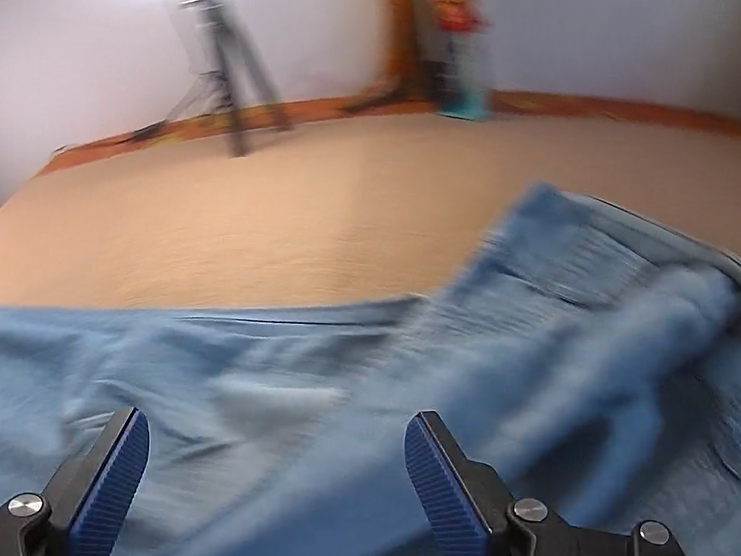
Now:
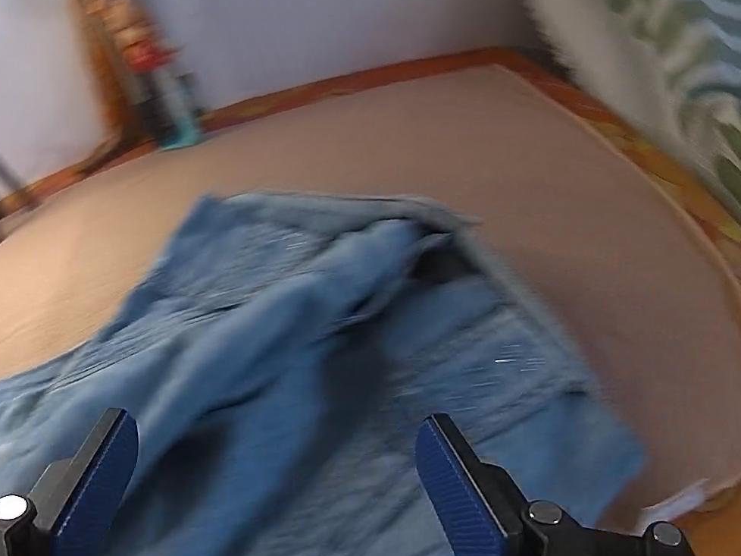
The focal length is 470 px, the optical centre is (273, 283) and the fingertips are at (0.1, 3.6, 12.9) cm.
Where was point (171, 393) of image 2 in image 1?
[574, 379]
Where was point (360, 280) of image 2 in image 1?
[715, 318]
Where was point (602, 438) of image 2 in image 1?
out of view
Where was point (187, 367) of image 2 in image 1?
[591, 357]
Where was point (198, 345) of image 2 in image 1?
[599, 338]
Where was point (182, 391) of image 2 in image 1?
[593, 380]
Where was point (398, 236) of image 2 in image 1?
[726, 286]
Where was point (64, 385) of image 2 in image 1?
[423, 341]
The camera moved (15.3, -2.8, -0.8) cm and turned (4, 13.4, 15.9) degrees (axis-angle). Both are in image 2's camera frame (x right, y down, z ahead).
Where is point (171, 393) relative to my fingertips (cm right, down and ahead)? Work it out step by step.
Same point in image 1: (574, 379)
Lens distortion: too large to triangulate
Depth by eye ≈ 22.0 cm
Right of the camera ≈ -4.9 cm
Down from the camera ≈ 5.4 cm
From the fingertips = (right, down, depth) - fingertips = (-4.9, 5.4, 22.0) - (0.1, 3.6, 12.9) = (-5.0, 1.8, 9.1) cm
If I closed now, would that point be between the fingertips? no
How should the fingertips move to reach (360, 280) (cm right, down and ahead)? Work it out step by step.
Same point in image 1: (715, 318)
Lens distortion: too large to triangulate
Depth by eye ≈ 24.4 cm
Right of the camera = (x - centre x) · depth / focal length = (360 - 273) · 24.4 / 470 = 4.5 cm
Down from the camera = (y - centre y) · depth / focal length = (280 - 283) · 24.4 / 470 = -0.2 cm
From the fingertips = (right, down, depth) - fingertips = (4.5, -0.2, 24.4) - (0.1, 3.6, 12.9) = (4.4, -3.8, 11.5) cm
If I closed now, would that point be between the fingertips? no
